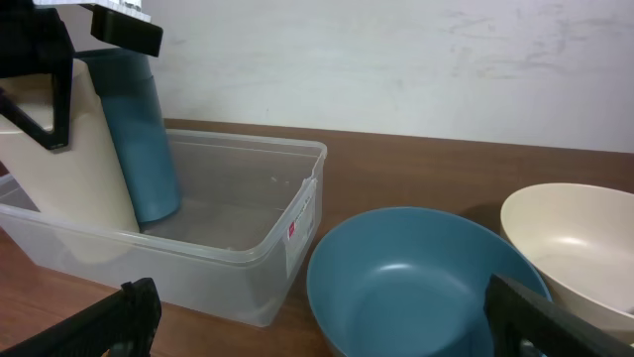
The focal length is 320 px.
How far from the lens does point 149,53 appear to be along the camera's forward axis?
0.251 metres

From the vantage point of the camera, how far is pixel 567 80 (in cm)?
48.4

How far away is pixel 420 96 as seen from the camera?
1.850ft

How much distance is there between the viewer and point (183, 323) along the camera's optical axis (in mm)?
284

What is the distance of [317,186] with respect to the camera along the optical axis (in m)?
0.328

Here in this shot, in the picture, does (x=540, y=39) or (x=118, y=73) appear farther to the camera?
(x=540, y=39)

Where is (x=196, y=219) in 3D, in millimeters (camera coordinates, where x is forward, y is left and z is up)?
(415, 152, -55)

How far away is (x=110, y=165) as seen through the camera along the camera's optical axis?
313 mm

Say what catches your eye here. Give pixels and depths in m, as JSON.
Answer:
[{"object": "cream cup", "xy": [74, 160], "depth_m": 0.275}, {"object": "blue cup", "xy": [144, 140], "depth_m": 0.353}]

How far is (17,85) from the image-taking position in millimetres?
231

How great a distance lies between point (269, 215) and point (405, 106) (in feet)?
1.086

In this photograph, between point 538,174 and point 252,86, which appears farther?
point 252,86

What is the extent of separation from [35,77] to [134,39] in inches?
3.07

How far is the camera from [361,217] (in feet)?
0.975

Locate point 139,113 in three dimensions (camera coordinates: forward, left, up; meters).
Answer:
(0.338, 0.185, 0.067)

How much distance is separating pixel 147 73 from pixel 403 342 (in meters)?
0.356

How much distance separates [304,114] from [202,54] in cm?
24.2

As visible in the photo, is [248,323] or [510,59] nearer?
[248,323]
